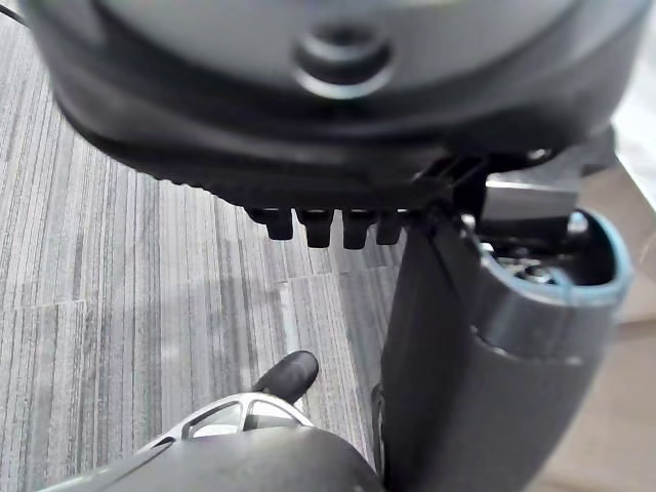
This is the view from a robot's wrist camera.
What's the z-distance of the carpet at (124, 257) from the camera? Answer: ~585mm
What depth does the camera see the spot at (352, 235) at? Answer: ~118mm
How far is it from the spot at (393, 359) over to the carpet at (124, 257)? Answer: ~668mm
What is the Euclidean distance between the spot at (285, 362) and the spot at (276, 260)? Answer: ~211mm
Compared with the spot at (393, 359), is the spot at (443, 88) farther from the camera? Yes or no? Answer: No
For this image, determine the depth of the spot at (276, 260). Answer: ~648mm
the depth at the spot at (285, 362)? Answer: ~552mm
